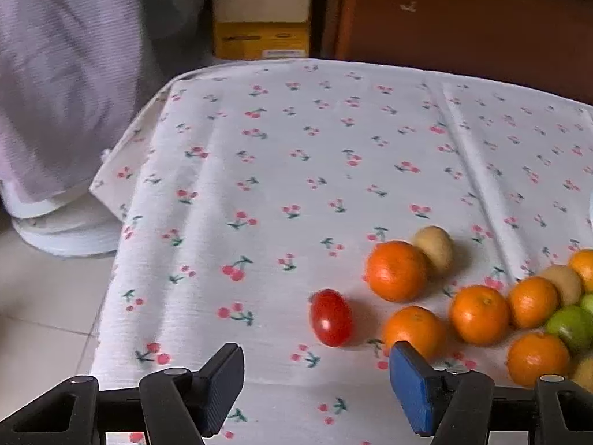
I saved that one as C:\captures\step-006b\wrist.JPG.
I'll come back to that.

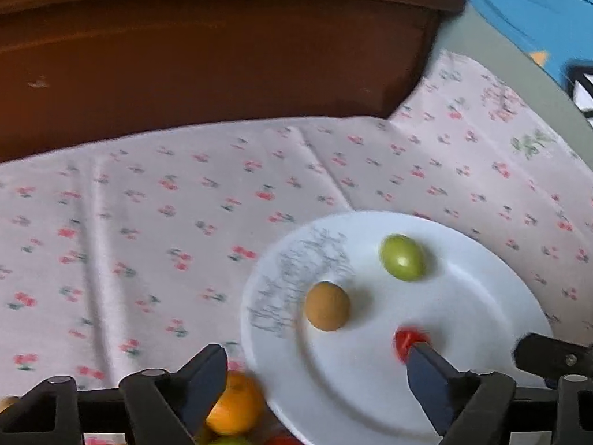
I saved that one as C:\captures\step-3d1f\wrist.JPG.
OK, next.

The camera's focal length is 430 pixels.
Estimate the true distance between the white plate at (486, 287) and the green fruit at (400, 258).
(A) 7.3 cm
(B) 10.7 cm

A

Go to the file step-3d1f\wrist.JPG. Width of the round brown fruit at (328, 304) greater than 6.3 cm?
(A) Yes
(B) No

B

